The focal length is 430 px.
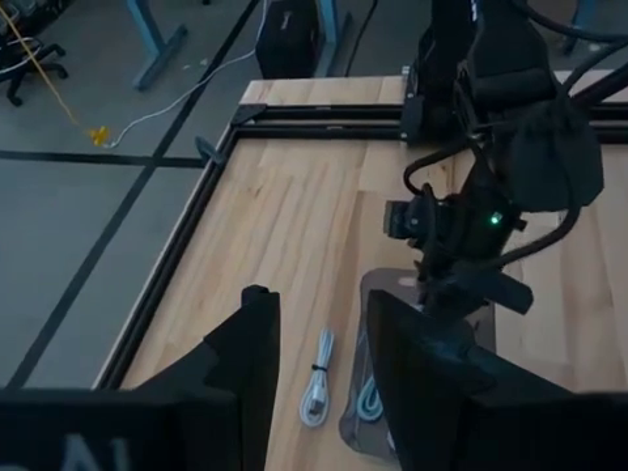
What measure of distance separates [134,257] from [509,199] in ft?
6.124

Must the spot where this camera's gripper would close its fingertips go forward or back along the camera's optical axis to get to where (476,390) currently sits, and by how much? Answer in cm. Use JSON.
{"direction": "back", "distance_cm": 4.8}

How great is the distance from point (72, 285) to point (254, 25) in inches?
93.57

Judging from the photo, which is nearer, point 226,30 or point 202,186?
point 202,186

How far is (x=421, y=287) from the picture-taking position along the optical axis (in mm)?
432

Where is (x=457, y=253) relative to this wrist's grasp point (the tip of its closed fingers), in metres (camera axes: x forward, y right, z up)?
(0.260, 0.118, 0.005)

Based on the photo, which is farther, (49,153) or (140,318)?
(49,153)

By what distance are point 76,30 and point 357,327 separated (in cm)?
437.1

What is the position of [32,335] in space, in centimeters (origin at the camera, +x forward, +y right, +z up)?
(173.2, -120.7, -42.8)

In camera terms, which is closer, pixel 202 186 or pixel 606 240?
pixel 606 240

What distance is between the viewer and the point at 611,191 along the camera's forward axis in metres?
0.617

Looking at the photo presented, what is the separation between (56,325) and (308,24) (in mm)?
1920

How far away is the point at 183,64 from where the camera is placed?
301.2 cm

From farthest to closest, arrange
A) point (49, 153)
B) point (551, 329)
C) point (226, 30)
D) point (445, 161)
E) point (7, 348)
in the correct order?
point (226, 30) > point (49, 153) > point (7, 348) > point (445, 161) > point (551, 329)

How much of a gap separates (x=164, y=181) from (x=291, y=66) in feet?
2.949

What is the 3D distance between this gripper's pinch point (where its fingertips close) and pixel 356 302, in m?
0.466

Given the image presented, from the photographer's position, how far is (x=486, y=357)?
7.2cm

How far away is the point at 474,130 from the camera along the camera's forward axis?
0.388 meters

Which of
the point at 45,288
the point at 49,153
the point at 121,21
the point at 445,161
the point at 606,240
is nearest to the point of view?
the point at 606,240

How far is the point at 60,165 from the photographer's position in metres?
2.477

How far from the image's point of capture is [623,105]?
2.270 feet

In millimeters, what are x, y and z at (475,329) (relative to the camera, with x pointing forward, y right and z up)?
(516, 193, -112)

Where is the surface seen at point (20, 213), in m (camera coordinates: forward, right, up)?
(2.253, -1.633, 0.120)

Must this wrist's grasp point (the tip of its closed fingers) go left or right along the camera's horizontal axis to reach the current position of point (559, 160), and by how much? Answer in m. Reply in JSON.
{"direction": "right", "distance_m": 0.171}

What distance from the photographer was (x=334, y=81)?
35.02 inches

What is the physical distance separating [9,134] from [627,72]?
11.154 ft

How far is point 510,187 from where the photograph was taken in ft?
1.085
